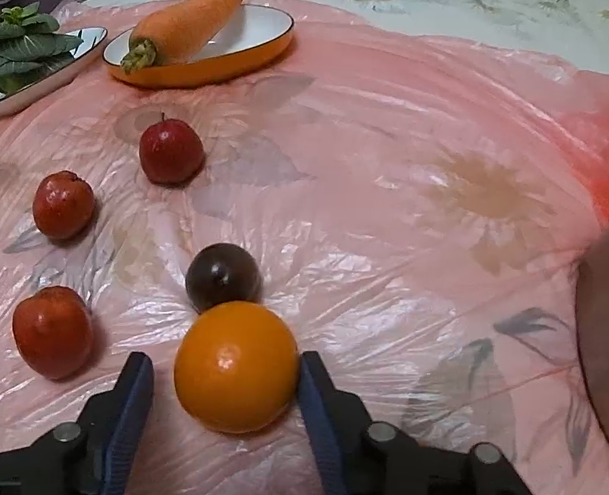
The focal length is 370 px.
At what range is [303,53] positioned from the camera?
27.3 cm

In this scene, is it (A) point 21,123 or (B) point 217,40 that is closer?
(A) point 21,123

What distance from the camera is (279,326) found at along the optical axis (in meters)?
0.11

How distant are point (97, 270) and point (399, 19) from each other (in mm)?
374

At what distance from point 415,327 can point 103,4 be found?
682mm

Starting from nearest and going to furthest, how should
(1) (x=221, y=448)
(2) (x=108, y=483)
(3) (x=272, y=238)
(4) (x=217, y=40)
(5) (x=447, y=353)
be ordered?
(2) (x=108, y=483)
(1) (x=221, y=448)
(5) (x=447, y=353)
(3) (x=272, y=238)
(4) (x=217, y=40)

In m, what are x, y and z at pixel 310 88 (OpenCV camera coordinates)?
(0.007, -0.103, 0.230)

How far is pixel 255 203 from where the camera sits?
16.4cm

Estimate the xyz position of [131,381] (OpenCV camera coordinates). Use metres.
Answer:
(-0.047, 0.037, 0.090)

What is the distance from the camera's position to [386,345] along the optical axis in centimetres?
12.4

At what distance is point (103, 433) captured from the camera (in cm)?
6.9

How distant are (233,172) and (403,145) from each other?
9.1cm

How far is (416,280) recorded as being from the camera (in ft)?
0.46

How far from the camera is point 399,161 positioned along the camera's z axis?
183mm

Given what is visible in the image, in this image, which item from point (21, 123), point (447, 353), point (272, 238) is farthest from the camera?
point (21, 123)

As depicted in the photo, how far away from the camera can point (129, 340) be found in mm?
123

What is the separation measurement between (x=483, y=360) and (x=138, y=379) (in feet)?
0.38

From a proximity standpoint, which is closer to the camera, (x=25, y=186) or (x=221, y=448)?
(x=221, y=448)

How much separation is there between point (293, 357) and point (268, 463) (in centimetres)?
3.4

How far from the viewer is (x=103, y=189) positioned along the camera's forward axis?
0.17 m

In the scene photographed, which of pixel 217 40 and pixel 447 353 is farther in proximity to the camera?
pixel 217 40

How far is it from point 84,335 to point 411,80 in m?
0.25

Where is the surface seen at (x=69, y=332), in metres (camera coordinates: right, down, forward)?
(-0.077, 0.029, 0.104)
